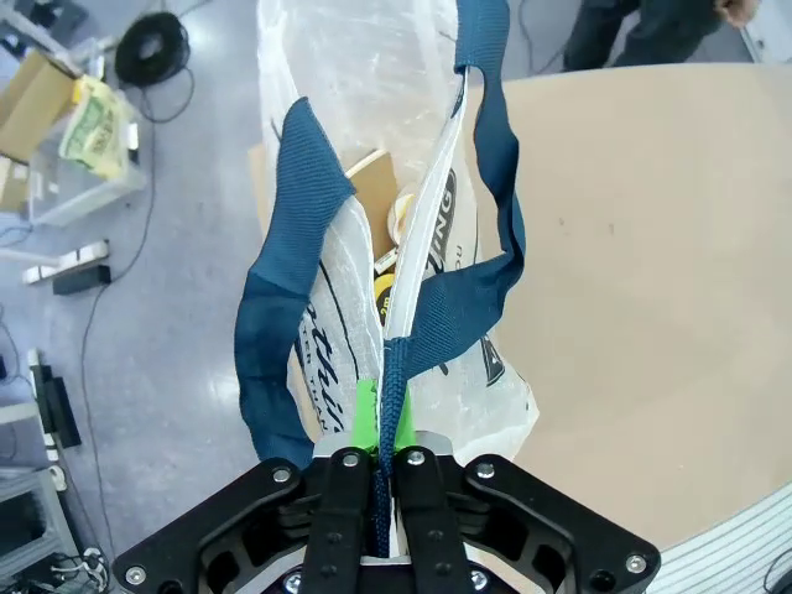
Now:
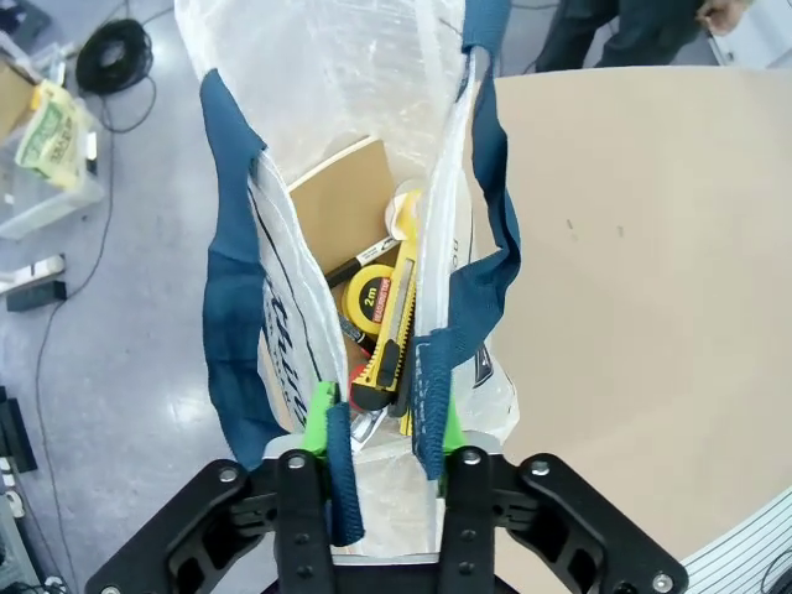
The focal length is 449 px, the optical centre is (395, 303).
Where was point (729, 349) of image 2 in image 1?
[728, 344]
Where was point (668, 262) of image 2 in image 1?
[667, 258]
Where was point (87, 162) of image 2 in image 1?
[129, 152]
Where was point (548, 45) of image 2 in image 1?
[576, 32]
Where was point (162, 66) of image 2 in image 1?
[199, 57]
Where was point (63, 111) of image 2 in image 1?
[104, 105]
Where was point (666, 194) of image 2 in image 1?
[667, 192]
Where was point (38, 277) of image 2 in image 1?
[83, 262]
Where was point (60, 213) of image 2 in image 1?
[103, 201]
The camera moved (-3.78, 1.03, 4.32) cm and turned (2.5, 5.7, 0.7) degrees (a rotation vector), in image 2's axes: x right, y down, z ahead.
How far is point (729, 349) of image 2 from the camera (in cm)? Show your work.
Same point in image 1: (728, 344)
Lens distortion: too large to triangulate
Depth ≈ 41.8 cm
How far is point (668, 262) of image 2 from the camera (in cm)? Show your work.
Same point in image 1: (667, 258)
Lens distortion: too large to triangulate
Depth ≈ 42.3 cm
